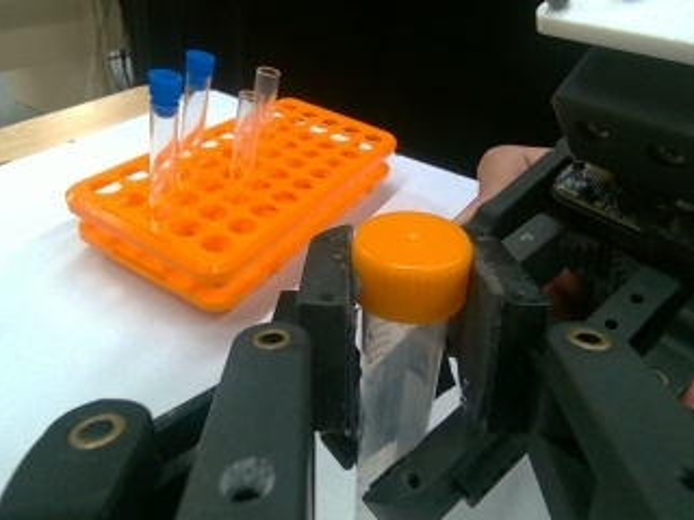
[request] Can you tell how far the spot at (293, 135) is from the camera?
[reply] 0.393m
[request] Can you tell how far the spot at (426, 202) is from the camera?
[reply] 0.428m
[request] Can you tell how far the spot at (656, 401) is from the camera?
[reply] 0.058m
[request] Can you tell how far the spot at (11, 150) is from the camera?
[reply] 0.441m
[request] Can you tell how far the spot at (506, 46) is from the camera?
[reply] 0.916m
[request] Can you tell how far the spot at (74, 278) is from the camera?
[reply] 0.296m
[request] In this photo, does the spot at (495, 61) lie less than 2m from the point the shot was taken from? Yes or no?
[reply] yes
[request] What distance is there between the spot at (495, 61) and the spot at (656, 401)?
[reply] 1.011m
